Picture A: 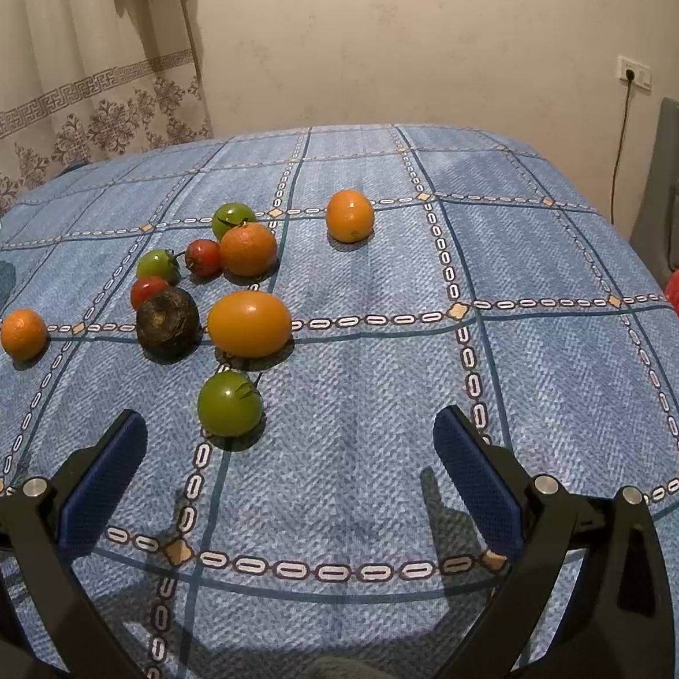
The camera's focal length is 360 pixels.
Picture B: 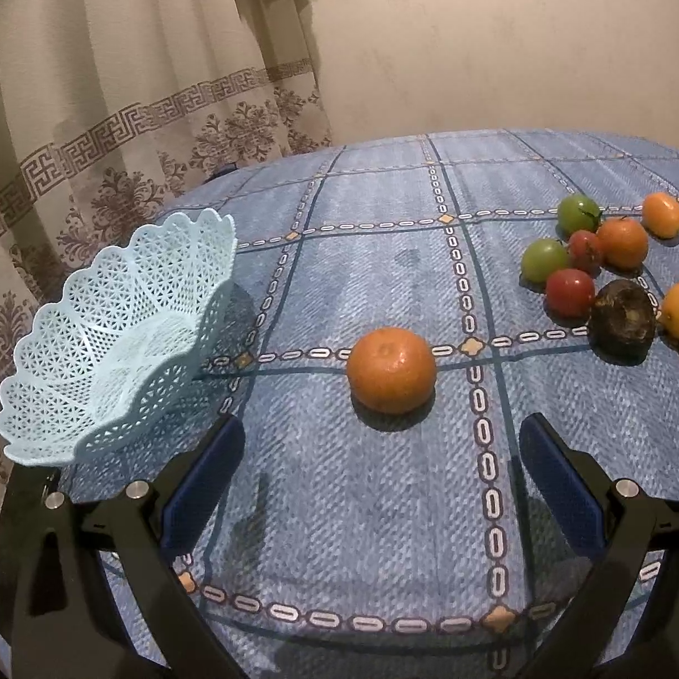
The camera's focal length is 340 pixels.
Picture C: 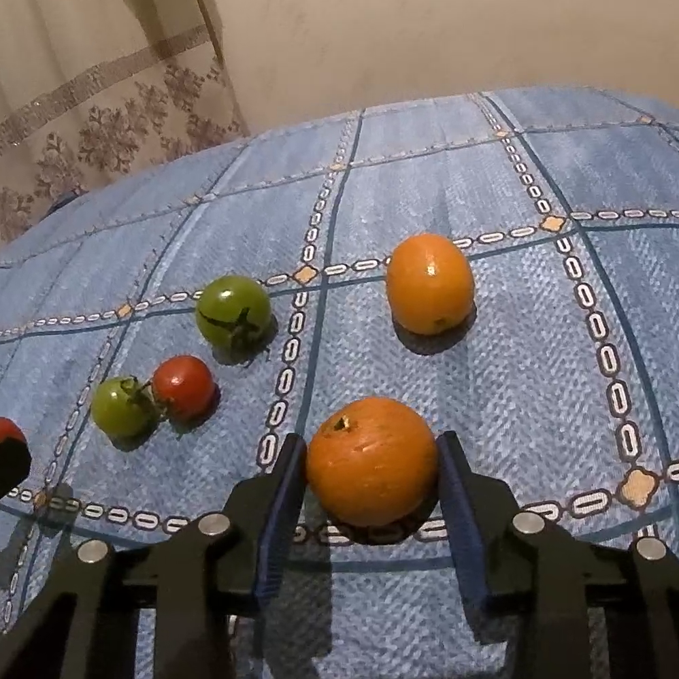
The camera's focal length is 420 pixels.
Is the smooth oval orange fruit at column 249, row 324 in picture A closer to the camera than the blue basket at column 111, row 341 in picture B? Yes.
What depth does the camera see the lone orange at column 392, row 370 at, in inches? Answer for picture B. 5.2 inches.
